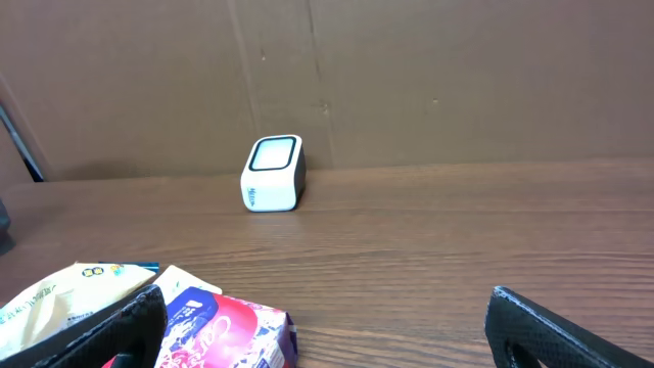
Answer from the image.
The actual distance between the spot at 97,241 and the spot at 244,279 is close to 12 inches.
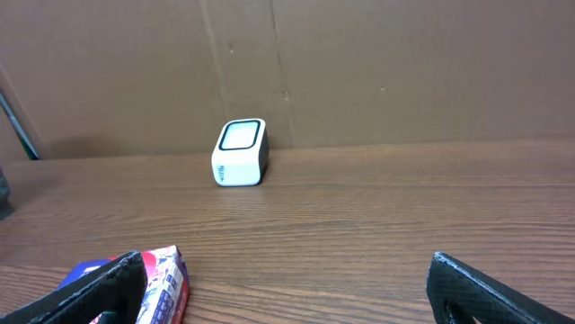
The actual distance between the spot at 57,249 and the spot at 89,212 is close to 4 inches.
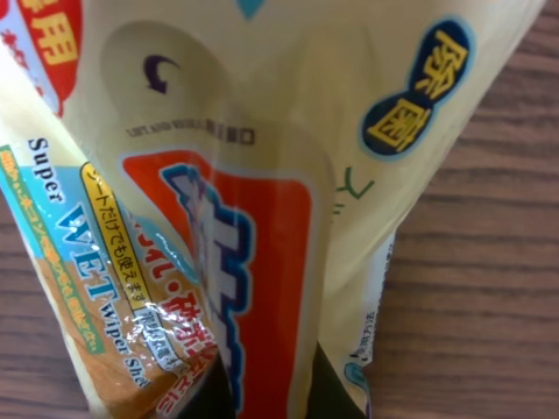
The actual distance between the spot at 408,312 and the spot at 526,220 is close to 2 inches.
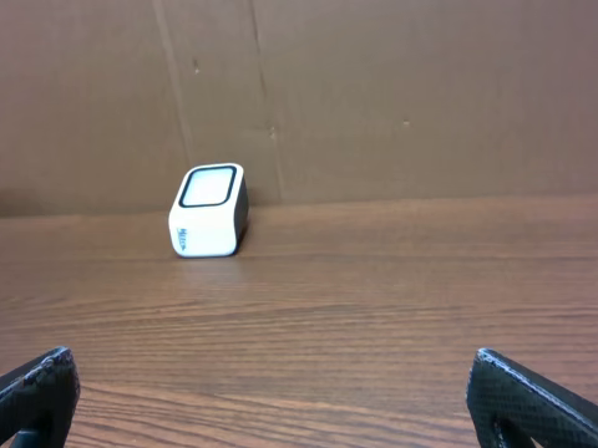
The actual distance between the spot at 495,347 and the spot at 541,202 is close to 12 inches.
